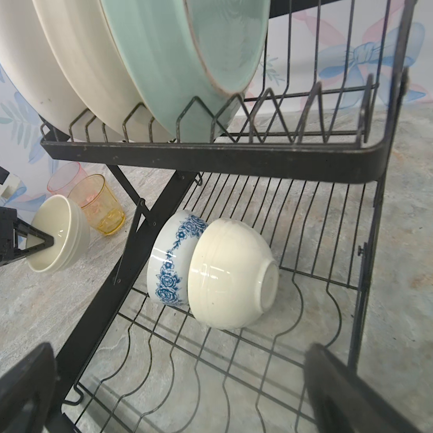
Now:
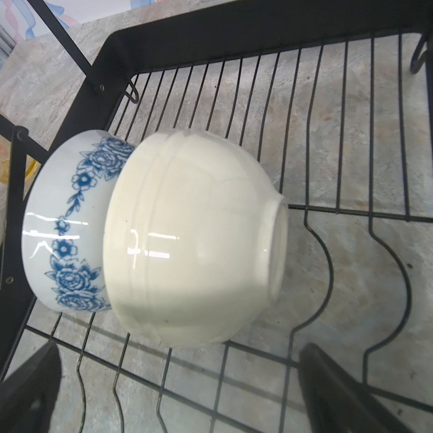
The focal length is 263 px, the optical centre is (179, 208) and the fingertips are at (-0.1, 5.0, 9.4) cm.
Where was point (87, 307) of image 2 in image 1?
[168, 299]
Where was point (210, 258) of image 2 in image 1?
[235, 279]
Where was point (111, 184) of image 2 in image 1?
[193, 239]
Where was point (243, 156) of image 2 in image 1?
[258, 237]
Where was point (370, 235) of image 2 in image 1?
[329, 293]
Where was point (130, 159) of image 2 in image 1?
[205, 230]
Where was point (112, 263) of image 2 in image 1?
[193, 277]
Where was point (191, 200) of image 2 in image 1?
[230, 254]
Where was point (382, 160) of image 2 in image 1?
[348, 252]
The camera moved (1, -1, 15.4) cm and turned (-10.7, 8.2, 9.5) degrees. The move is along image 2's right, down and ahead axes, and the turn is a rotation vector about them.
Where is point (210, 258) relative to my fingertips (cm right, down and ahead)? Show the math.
Same point in image 1: (235, 279)
Lens distortion: small, but non-square pixels can throw off triangulation
Depth by eye ≈ 10.0 cm
Right of the camera = (x - centre x) * depth / focal length = (210 - 179) * 10.0 / 263 = 1.2 cm
Down from the camera = (y - centre y) * depth / focal length = (258 - 208) * 10.0 / 263 = 1.9 cm
Offset = (right, down, depth) - fingertips = (1.2, 1.9, 10.0) - (-0.1, 5.0, 9.4) = (1.3, -3.1, 0.6) cm
Between the fingers? no
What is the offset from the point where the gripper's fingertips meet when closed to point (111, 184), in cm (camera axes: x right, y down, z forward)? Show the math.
Same point in image 1: (193, 239)
Lens distortion: small
Without the rotation = (193, 239) rotated by (10.7, -8.2, -9.5) degrees = (156, 190)
Disparity in x = 156 - 111 = 45 px
Pixels from centre = 156 - 179 = -23 px
Depth = (focal length * move right - pixels from centre * move ahead) / disparity = (263 * 1 - (-23) * 15.4) / 45 = (263 - (-354.2)) / 45 = 617.2 / 45 = 13.7 cm
Right of the camera = (x - centre x) * depth / focal length = (111 - 179) * 13.7 / 263 = -3.5 cm
Down from the camera = (y - centre y) * depth / focal length = (184 - 208) * 13.7 / 263 = -1.3 cm
Offset = (right, down, depth) - fingertips = (-3.5, -1.3, 13.7) - (-0.1, 5.0, 9.4) = (-3.4, -6.3, 4.3) cm
Between the fingers? no
